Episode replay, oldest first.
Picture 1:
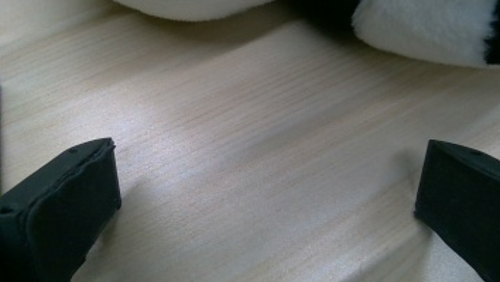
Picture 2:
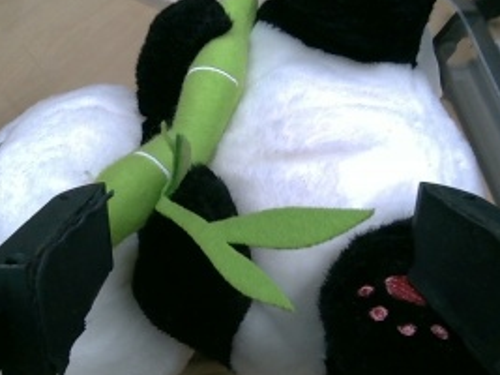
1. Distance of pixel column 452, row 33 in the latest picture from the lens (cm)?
16.7 cm
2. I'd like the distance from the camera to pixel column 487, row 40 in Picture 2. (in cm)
16.1 cm
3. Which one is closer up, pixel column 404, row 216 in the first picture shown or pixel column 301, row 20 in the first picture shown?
pixel column 404, row 216 in the first picture shown
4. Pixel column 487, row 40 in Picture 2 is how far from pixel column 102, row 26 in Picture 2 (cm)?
15.4 cm
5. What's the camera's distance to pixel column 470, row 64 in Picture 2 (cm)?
16.3 cm
